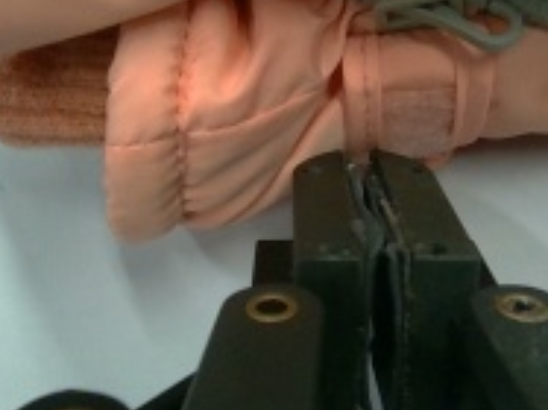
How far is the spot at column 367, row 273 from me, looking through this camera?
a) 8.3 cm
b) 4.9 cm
a
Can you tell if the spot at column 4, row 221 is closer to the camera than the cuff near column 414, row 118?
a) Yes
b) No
b
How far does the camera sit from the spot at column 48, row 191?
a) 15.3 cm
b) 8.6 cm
a
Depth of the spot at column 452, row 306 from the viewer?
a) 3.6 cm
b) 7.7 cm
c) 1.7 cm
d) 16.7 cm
b
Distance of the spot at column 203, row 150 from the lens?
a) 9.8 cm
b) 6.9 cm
a
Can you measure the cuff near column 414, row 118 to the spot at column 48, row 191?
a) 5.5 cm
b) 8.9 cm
b
